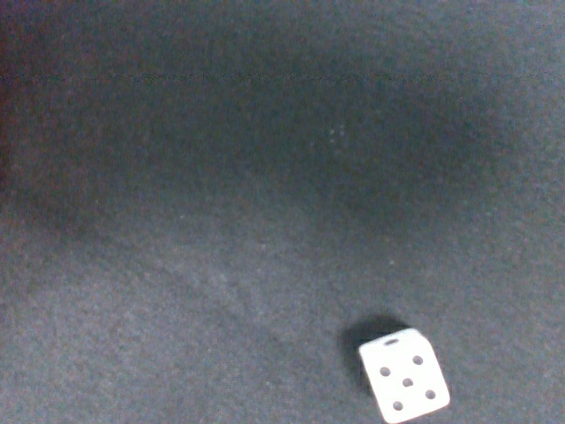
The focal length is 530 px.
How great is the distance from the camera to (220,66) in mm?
146

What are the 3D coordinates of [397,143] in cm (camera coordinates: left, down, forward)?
(-3.1, -1.9, 14.5)

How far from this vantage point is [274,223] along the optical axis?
0.145 metres

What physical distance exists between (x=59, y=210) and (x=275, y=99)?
0.216ft

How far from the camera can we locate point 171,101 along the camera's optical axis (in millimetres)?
146

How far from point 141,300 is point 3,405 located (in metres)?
0.047

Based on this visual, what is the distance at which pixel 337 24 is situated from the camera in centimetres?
14.6

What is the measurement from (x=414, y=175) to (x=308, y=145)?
0.030 meters

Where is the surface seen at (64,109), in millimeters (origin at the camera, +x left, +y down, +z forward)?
(59, -28, 147)

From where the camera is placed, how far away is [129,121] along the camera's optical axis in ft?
0.480

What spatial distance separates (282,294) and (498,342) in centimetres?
5.8

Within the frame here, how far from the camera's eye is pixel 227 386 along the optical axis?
0.145 metres

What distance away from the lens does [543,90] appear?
5.67 inches

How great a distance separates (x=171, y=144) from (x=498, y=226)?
9.0 centimetres

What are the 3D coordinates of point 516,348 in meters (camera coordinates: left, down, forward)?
(-0.062, 0.036, 0.143)

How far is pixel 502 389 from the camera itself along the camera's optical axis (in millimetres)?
143

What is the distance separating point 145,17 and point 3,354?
99 mm

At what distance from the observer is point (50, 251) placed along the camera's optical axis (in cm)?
14.6
